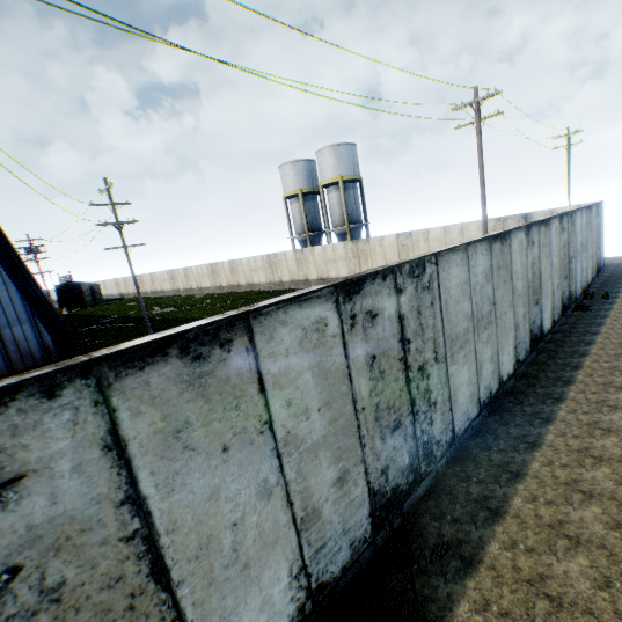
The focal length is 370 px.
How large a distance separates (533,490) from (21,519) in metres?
6.30

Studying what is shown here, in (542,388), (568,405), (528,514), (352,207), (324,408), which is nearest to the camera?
(324,408)

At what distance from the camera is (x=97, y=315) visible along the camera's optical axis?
43.7 m

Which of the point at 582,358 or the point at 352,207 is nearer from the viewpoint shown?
the point at 582,358

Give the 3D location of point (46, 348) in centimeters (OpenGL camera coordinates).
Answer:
(-1173, -169, -1714)

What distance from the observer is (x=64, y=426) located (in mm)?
2389

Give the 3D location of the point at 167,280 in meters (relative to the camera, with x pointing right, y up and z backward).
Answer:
(-20.40, 4.20, -54.52)

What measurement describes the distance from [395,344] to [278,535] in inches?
107

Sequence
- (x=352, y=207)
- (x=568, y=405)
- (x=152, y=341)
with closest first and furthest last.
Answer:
(x=152, y=341) < (x=568, y=405) < (x=352, y=207)

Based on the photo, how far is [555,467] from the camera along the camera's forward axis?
5857 millimetres

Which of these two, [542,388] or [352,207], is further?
[352,207]

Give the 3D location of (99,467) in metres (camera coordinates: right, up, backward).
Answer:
(-1.42, -1.05, -2.52)

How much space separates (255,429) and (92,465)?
51.6 inches

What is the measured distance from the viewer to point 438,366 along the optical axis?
234 inches

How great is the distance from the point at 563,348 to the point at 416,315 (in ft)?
26.1

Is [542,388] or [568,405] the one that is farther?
[542,388]

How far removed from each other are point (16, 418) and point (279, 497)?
2313 mm

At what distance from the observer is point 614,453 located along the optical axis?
589 cm

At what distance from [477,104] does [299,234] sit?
86.0 ft

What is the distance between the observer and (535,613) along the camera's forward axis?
3.76 metres

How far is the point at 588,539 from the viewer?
176 inches

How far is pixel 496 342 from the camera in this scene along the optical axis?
25.6ft

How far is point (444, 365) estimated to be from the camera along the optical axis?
6076 millimetres
